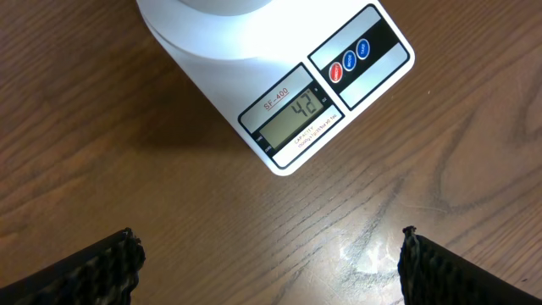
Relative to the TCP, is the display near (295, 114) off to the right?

Yes.

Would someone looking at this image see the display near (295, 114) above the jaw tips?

Yes.

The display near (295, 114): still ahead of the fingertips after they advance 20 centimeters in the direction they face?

No.

